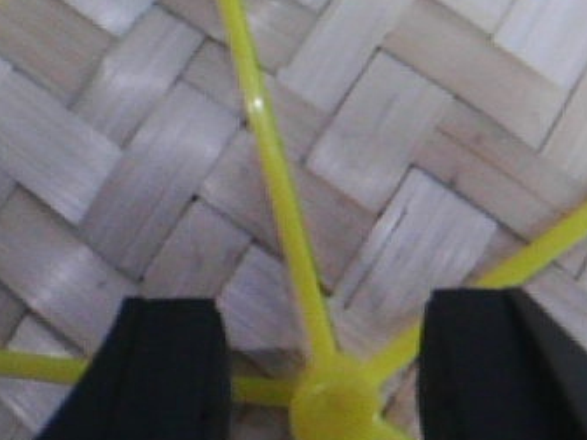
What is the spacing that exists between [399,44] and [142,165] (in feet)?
0.167

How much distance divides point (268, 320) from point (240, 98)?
3.9 cm

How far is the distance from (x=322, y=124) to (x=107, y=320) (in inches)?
2.00

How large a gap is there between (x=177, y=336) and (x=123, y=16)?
0.077 meters

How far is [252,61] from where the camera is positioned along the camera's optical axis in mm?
153

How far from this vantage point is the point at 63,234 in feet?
0.513

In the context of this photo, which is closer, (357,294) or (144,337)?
(144,337)

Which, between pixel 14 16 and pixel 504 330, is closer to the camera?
pixel 504 330

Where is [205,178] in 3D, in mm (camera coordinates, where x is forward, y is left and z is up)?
(152, 16, 7)

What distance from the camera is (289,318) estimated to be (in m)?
0.147

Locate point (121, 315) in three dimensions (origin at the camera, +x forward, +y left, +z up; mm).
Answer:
(108, 21, -11)

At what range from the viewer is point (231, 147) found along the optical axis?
152 millimetres

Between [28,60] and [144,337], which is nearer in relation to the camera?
[144,337]

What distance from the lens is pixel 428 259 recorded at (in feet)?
0.483

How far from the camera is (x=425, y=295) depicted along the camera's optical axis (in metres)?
0.147

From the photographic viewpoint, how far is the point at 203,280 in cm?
15.1

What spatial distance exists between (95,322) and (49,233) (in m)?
0.018

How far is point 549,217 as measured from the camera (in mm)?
149

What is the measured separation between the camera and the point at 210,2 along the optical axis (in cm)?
15.6

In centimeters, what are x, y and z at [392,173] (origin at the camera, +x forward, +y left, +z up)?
(14.9, -1.7, 0.8)

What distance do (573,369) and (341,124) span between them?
0.070m
